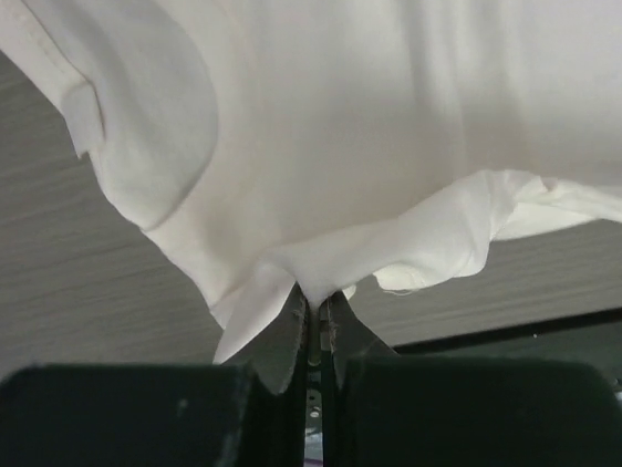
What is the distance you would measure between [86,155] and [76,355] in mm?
214

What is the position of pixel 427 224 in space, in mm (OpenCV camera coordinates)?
(47, -4, 175)

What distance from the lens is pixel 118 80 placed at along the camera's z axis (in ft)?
0.749

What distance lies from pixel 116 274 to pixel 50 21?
17.4 cm

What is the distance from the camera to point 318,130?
0.243 m

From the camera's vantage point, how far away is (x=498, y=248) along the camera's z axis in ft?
0.974

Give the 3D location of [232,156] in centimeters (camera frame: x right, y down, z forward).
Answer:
(-4.5, -4.5, 25.6)

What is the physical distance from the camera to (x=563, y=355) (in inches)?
14.73

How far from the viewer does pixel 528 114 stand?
0.233 metres

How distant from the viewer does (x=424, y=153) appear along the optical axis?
0.822 ft

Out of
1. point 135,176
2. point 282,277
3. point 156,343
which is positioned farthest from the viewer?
point 156,343

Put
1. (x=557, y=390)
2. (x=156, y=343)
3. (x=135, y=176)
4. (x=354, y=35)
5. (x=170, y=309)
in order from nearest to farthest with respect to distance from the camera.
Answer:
(x=557, y=390), (x=354, y=35), (x=135, y=176), (x=170, y=309), (x=156, y=343)

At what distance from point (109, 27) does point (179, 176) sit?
3.41 inches

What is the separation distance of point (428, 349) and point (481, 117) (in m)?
0.215

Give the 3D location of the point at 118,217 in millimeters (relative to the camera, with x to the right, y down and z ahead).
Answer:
(-125, -10, 287)

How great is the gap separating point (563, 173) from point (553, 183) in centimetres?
1.7

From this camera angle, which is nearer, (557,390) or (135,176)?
(557,390)

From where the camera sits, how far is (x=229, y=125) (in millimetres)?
243

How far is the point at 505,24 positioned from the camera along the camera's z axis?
0.204 meters

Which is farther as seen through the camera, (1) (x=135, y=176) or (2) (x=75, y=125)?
(1) (x=135, y=176)

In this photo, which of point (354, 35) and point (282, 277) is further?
point (354, 35)

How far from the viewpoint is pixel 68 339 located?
37.3 cm

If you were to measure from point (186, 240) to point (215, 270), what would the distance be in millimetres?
29
